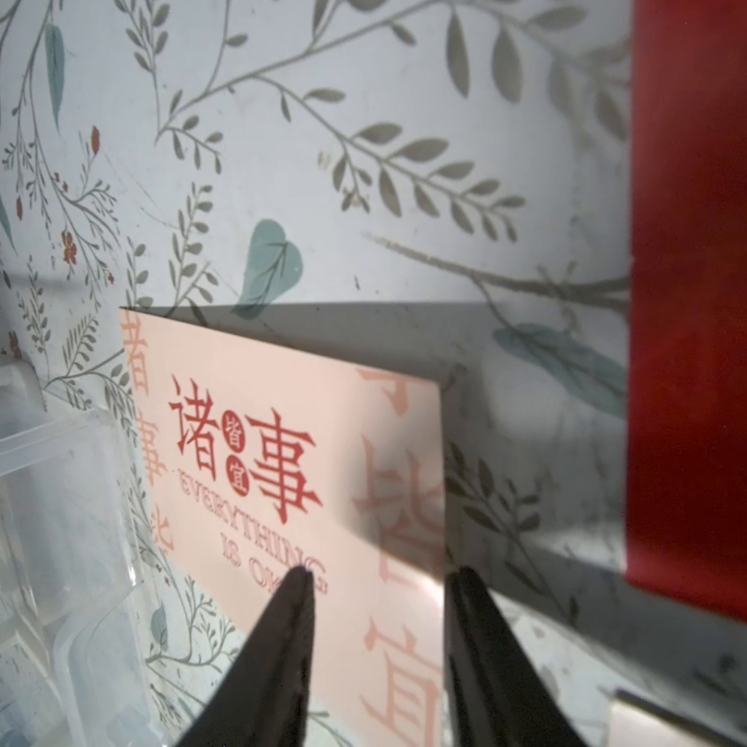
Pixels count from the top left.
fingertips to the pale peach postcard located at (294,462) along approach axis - 3.3 cm
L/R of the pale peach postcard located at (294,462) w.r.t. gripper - left
